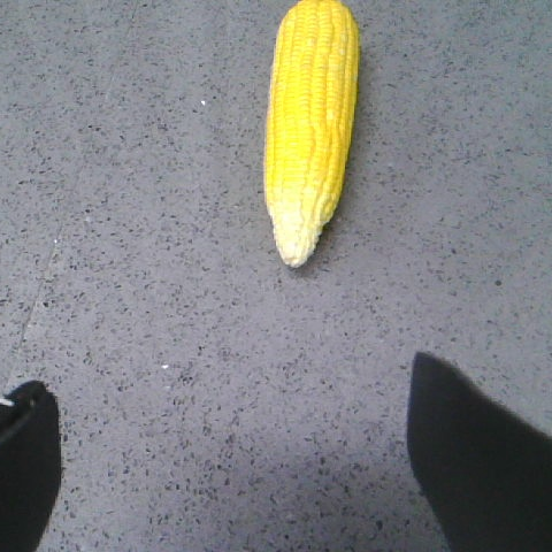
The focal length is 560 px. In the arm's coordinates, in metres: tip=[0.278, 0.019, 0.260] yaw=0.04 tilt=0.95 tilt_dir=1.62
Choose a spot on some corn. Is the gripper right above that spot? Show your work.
Corn: at (313, 92)
Going straight down, the gripper lands at: (248, 535)
Error right in the picture ≈ 0.043 m
Error up in the picture ≈ 0.210 m
Picture right, in the arm's axes = (cos(yaw), sin(yaw)) = (cos(0.04), sin(0.04)) = (0.999, 0.040)
Picture up, in the arm's axes = (-sin(yaw), cos(yaw)) = (-0.040, 0.999)
Move = error right * picture right + error up * picture up = 0.043 * (0.999, 0.040) + 0.210 * (-0.040, 0.999) = (0.035, 0.212) m
New position = tip + move = (0.278, 0.019) + (0.035, 0.212) = (0.313, 0.231) m
Distance to move = sqrt(0.035^2 + 0.212^2) = 0.215 m
Lined up (within 0.02 m)? 0.215 >= 0.02, so no
